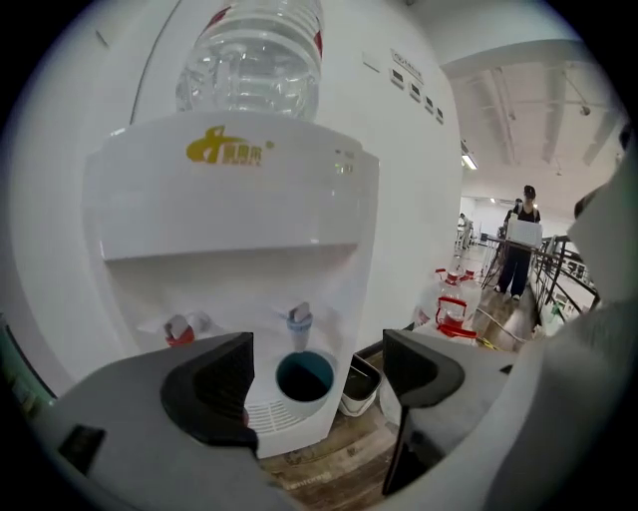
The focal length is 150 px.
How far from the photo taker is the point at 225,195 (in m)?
0.093

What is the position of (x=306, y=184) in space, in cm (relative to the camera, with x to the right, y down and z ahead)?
(-1.0, -5.8, 11.5)

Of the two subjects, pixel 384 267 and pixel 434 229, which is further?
pixel 434 229

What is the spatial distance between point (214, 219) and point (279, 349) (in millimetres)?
187

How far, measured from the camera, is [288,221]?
117 mm

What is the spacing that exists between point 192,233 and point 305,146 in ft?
0.360

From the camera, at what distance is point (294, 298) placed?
0.178 meters

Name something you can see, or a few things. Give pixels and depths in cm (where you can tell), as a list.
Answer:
- red tap (178,329)
- pale cup (304,377)
- clear bottle (254,61)
- blue tap (298,319): 13.0 cm
- white water dispenser (228,219)

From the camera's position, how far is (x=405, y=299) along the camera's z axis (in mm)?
748

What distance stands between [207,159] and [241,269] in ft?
0.339

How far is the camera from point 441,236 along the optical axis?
2.585 feet

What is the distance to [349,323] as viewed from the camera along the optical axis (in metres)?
0.196

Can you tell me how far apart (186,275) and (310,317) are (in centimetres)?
12.8

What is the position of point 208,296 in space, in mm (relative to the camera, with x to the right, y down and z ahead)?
(-116, 43, 135)

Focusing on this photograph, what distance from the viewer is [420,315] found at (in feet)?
2.766

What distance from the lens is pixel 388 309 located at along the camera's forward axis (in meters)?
0.698

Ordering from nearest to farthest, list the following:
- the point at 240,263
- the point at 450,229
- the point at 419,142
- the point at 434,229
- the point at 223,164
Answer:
the point at 223,164 → the point at 240,263 → the point at 419,142 → the point at 434,229 → the point at 450,229

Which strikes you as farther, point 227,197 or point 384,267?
point 384,267
